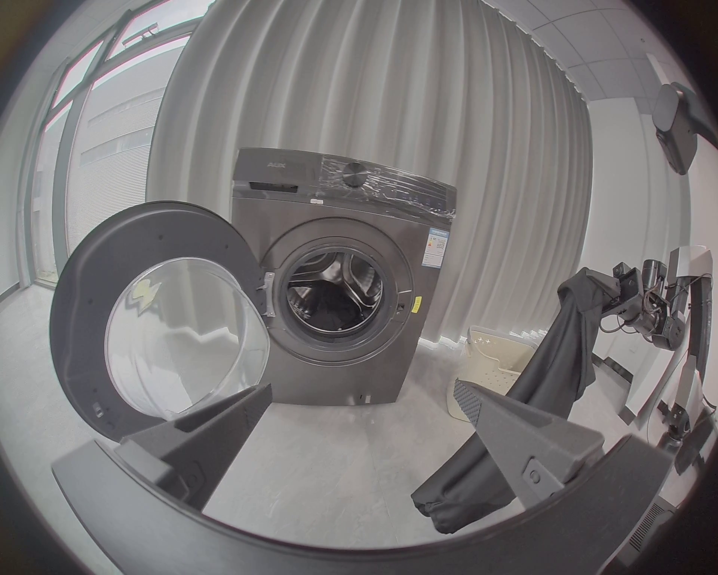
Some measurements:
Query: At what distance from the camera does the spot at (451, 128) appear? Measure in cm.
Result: Around 76.0 cm
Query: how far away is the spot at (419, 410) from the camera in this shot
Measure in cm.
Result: Around 72.4 cm
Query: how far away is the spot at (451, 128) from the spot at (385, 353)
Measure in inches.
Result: Around 43.5 in
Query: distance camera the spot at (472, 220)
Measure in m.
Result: Around 0.960 m
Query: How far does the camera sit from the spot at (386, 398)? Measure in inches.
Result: Around 28.0 in
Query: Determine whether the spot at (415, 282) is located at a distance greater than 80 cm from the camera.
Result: Nope
